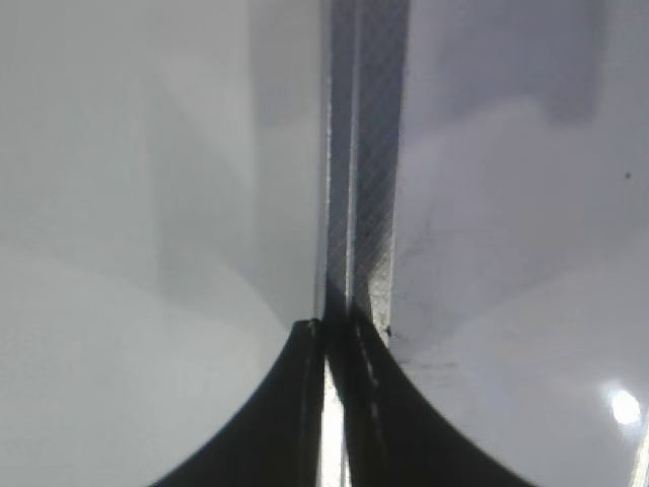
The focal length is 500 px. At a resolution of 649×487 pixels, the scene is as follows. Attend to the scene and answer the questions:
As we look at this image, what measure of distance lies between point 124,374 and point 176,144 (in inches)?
2.36

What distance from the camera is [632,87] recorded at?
0.361ft

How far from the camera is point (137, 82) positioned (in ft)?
0.342

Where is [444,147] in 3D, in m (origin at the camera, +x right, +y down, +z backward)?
(0.027, -0.018, -0.111)

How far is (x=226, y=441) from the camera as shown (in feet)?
0.232

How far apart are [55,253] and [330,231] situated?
0.063 m

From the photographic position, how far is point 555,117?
0.111 m

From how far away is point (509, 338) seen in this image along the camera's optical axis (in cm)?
12.8

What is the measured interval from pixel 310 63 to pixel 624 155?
0.074 m

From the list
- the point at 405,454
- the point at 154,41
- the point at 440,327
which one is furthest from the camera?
the point at 440,327

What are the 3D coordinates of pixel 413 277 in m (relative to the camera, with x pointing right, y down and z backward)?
(0.021, 0.012, -0.120)

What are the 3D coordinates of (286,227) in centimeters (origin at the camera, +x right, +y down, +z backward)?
(-0.9, 0.0, -11.6)

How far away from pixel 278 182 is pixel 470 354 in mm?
66

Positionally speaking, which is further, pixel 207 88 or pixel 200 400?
pixel 200 400

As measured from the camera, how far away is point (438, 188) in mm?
114

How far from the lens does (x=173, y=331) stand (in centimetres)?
12.2

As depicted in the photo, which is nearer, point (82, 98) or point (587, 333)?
point (82, 98)

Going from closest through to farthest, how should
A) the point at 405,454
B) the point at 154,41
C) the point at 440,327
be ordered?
1. the point at 405,454
2. the point at 154,41
3. the point at 440,327

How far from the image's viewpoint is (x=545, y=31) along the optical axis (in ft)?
0.345

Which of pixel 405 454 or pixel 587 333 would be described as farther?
pixel 587 333

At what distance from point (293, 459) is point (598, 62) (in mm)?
100

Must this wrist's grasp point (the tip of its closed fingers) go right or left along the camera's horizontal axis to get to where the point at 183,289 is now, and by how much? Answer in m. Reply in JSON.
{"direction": "left", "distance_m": 0.037}

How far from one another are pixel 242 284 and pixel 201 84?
4.6cm

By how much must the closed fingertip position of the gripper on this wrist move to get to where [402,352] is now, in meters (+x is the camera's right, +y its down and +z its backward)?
(0.017, -0.004, -0.006)

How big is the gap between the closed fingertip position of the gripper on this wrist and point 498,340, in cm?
4.3

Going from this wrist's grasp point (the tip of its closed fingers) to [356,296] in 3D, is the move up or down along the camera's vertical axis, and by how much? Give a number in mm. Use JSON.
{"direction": "up", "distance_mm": 19}

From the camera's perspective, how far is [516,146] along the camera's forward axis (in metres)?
0.112
